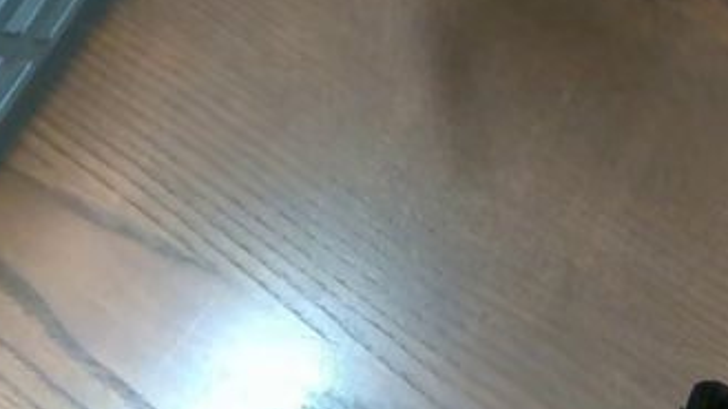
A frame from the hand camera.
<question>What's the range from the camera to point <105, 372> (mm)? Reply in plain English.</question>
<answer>309 mm.</answer>
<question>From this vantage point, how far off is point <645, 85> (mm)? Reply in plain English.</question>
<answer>284 mm.</answer>
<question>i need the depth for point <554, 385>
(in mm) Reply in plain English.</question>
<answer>Around 292 mm.</answer>
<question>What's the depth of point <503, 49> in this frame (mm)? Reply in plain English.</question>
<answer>Close to 288 mm.</answer>
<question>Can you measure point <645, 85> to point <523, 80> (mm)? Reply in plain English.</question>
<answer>I get 46 mm.</answer>
